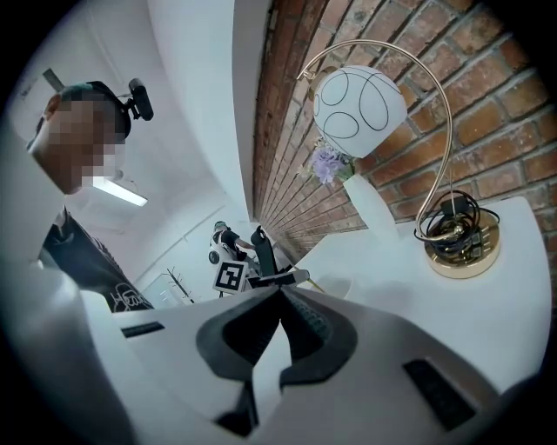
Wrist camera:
Tell me how far into the scene the surface at column 316, row 227 sits, measured from the camera.
1. 238 cm
2. 49 cm
3. 83 cm
4. 141 cm
3
Is the surface at column 286, row 234 at a shallower depth than the surface at column 203, row 225?
1. No
2. Yes
2
Which is nearer to us in this shot, the surface at column 253, row 178 or the surface at column 307, row 252?
1. the surface at column 253, row 178
2. the surface at column 307, row 252
1
Which is more close to camera, the surface at column 306, row 122 or the surface at column 305, row 150?
1. the surface at column 306, row 122
2. the surface at column 305, row 150
1
In the actual world, the surface at column 305, row 150 is how far from the surface at column 253, row 178?
1. 139 cm
2. 77 cm
3. 252 cm
2
